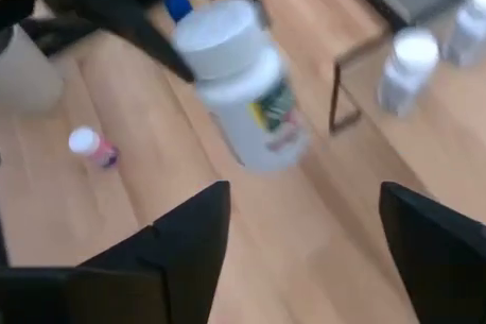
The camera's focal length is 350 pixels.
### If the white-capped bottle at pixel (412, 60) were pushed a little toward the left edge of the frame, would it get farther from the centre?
no

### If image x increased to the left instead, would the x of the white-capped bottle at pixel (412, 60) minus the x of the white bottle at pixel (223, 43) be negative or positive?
negative

